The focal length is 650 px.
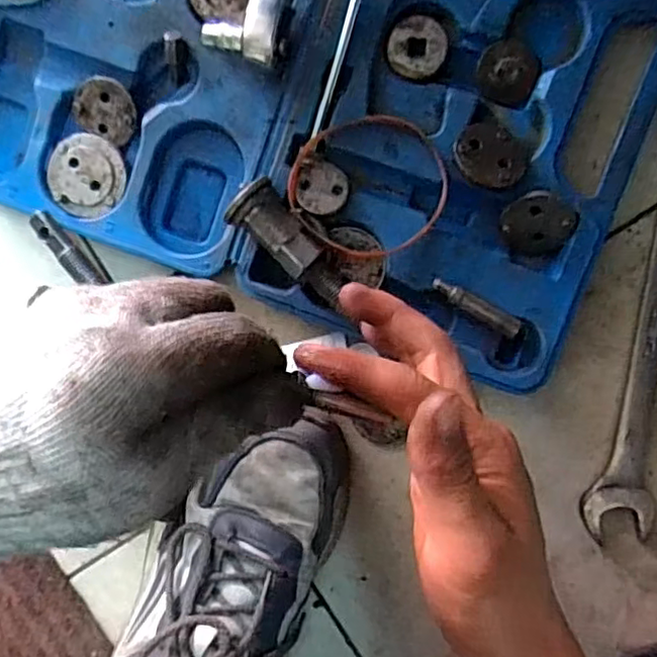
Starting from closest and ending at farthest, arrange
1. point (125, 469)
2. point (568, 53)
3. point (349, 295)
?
point (125, 469) → point (349, 295) → point (568, 53)

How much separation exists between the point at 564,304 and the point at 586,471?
108 millimetres

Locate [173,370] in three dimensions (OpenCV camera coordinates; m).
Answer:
(-0.049, 0.013, 0.205)

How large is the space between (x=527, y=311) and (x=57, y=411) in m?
0.270

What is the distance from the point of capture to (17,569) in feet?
1.442

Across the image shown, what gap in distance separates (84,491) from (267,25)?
27.0 centimetres

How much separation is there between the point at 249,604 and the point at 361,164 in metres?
0.260

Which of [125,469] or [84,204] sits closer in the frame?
[125,469]

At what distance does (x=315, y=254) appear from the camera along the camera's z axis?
364 mm

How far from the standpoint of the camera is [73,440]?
0.199 m

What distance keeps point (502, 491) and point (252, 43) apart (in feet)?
0.897

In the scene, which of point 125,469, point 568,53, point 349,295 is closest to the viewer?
point 125,469

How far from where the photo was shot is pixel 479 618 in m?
0.221

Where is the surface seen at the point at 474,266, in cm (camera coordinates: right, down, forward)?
(8.4, -3.6, 37.7)

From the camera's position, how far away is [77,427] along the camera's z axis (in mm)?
199

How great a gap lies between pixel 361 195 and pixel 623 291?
0.168 metres

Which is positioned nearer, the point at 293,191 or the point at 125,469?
the point at 125,469

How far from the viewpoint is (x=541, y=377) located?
373mm

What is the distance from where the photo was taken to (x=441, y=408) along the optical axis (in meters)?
0.211

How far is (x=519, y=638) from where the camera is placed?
0.230 metres

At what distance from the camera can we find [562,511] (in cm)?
40.2

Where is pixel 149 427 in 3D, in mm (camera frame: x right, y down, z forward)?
(-57, 31, 208)

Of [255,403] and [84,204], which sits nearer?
[255,403]
